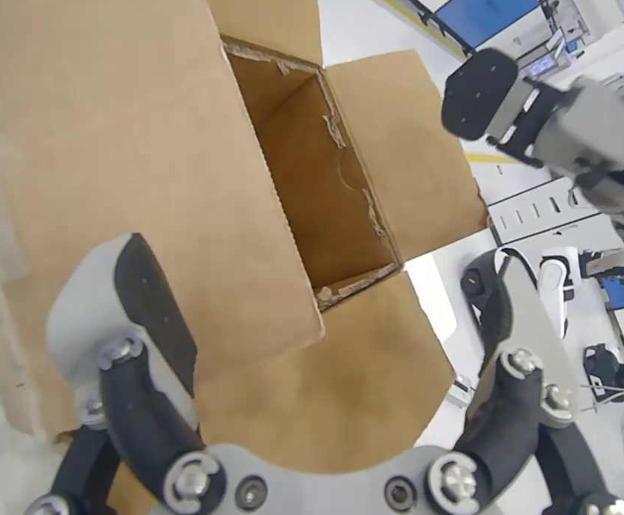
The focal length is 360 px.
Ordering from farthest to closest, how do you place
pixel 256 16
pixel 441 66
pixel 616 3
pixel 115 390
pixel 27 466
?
pixel 616 3
pixel 441 66
pixel 256 16
pixel 27 466
pixel 115 390

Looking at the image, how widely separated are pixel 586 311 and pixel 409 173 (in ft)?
19.054

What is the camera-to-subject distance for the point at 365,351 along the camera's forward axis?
0.282 meters

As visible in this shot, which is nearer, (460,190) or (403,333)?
(403,333)

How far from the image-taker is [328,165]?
0.393m

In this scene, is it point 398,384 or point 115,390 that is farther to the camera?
point 398,384

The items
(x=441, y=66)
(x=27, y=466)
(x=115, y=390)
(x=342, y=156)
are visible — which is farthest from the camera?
(x=441, y=66)

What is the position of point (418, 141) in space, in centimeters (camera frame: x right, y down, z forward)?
(12.2, -13.4, 39.9)

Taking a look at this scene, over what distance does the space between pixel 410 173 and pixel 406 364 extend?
0.205 metres

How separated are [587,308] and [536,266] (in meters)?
3.702

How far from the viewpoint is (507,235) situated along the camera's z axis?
2.894m

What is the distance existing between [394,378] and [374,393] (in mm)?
30

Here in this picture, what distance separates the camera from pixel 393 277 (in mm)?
347

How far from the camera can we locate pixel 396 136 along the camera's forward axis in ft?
1.291

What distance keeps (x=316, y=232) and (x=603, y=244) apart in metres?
2.910

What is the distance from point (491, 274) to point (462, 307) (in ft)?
0.875

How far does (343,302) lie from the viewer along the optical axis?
288 mm

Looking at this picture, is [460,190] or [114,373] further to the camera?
[460,190]

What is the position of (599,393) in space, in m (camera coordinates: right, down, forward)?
(3.320, 1.581, 3.898)

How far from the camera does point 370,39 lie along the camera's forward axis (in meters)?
2.522

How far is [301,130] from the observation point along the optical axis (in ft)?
1.321

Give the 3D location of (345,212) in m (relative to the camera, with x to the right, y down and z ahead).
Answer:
(0.038, -0.050, 0.393)

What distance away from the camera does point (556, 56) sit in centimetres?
507.7
